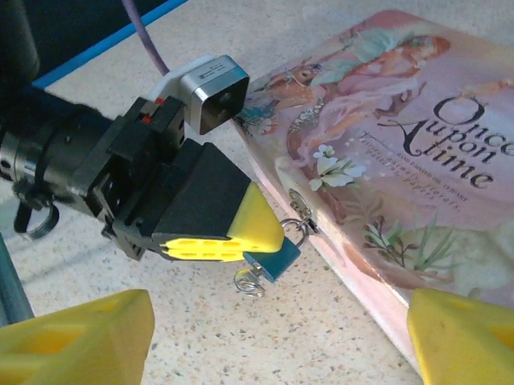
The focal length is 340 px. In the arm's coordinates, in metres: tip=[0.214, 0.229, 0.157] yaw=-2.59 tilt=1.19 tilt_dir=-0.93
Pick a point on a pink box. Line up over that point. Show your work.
Pink box: pixel (412, 142)
Where the gripper would land: (314, 362)
Offset right in the image ≈ 0.068 m
Offset up in the image ≈ 0.113 m
Image right, in the arm's axes = (cos(yaw), sin(yaw)) = (cos(-2.59), sin(-2.59)) = (-0.852, -0.524)
Image up, in the arm's axes = (-sin(yaw), cos(yaw)) = (0.524, -0.852)
Move = offset right * image right + offset up * image up = 0.068 * (-0.852, -0.524) + 0.113 * (0.524, -0.852) = (0.001, -0.132) m
New position = tip + move = (0.214, 0.229) + (0.001, -0.132) = (0.215, 0.097) m
Distance to move = sqrt(0.001^2 + (-0.132)^2) = 0.132 m
Lined up before moving (within 0.02 m)? 0.132 >= 0.02, so no
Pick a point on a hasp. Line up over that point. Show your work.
Hasp: pixel (301, 210)
Where the gripper would land: (314, 362)
Offset right in the image ≈ -0.004 m
Offset up in the image ≈ 0.093 m
Image right, in the arm's axes = (cos(yaw), sin(yaw)) = (cos(-2.59), sin(-2.59)) = (-0.852, -0.524)
Image up, in the arm's axes = (-sin(yaw), cos(yaw)) = (0.524, -0.852)
Move = offset right * image right + offset up * image up = -0.004 * (-0.852, -0.524) + 0.093 * (0.524, -0.852) = (0.052, -0.077) m
New position = tip + move = (0.214, 0.229) + (0.052, -0.077) = (0.266, 0.152) m
Distance to move = sqrt(0.052^2 + (-0.077)^2) = 0.093 m
Lined up before moving (within 0.02 m)? 0.093 >= 0.02, so no
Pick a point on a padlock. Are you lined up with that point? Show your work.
Padlock: pixel (278, 261)
Where the gripper would land: (314, 362)
Offset right in the image ≈ -0.020 m
Offset up in the image ≈ 0.058 m
Image right, in the arm's axes = (cos(yaw), sin(yaw)) = (cos(-2.59), sin(-2.59)) = (-0.852, -0.524)
Image up, in the arm's axes = (-sin(yaw), cos(yaw)) = (0.524, -0.852)
Move = offset right * image right + offset up * image up = -0.020 * (-0.852, -0.524) + 0.058 * (0.524, -0.852) = (0.047, -0.039) m
New position = tip + move = (0.214, 0.229) + (0.047, -0.039) = (0.261, 0.190) m
Distance to move = sqrt(0.047^2 + (-0.039)^2) = 0.061 m
Lined up (within 0.02 m)? 0.061 >= 0.02, so no
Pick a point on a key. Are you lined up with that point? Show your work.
Key: pixel (249, 283)
Where the gripper would land: (314, 362)
Offset right in the image ≈ -0.056 m
Offset up in the image ≈ 0.077 m
Image right, in the arm's axes = (cos(yaw), sin(yaw)) = (cos(-2.59), sin(-2.59)) = (-0.852, -0.524)
Image up, in the arm's axes = (-sin(yaw), cos(yaw)) = (0.524, -0.852)
Move = offset right * image right + offset up * image up = -0.056 * (-0.852, -0.524) + 0.077 * (0.524, -0.852) = (0.088, -0.036) m
New position = tip + move = (0.214, 0.229) + (0.088, -0.036) = (0.302, 0.193) m
Distance to move = sqrt(0.088^2 + (-0.036)^2) = 0.095 m
Lined up (within 0.02 m)? 0.095 >= 0.02, so no
